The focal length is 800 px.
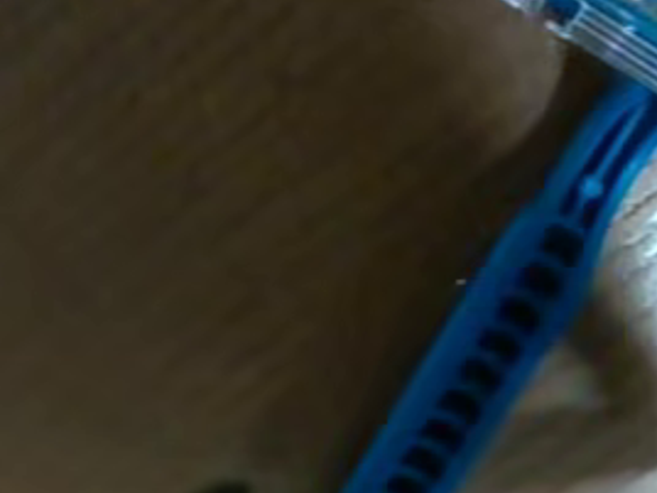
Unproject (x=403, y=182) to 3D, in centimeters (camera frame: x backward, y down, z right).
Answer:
(-9.6, -0.8, 0.9)

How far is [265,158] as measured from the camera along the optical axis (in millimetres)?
98

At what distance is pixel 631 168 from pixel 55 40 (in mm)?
68

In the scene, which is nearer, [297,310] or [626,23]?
[626,23]

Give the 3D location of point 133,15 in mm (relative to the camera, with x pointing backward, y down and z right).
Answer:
(-95, -26, -21)

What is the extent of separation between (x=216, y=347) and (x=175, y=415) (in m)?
0.011

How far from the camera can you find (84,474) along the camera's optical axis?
0.113m

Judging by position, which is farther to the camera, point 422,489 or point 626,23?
point 422,489

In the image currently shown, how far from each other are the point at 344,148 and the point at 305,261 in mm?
15

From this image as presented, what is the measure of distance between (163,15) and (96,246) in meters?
0.029

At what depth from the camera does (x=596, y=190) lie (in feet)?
0.289

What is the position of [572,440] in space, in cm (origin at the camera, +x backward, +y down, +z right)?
(-10.3, 2.6, 3.3)

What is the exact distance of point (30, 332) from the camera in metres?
0.108

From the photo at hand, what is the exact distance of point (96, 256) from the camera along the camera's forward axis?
0.341 ft

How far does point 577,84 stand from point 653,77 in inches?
0.53

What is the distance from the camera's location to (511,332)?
3.71 inches

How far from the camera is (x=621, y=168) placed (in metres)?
0.087

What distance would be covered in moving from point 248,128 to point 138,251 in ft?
0.068

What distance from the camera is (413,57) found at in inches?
3.62

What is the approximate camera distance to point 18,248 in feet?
0.344
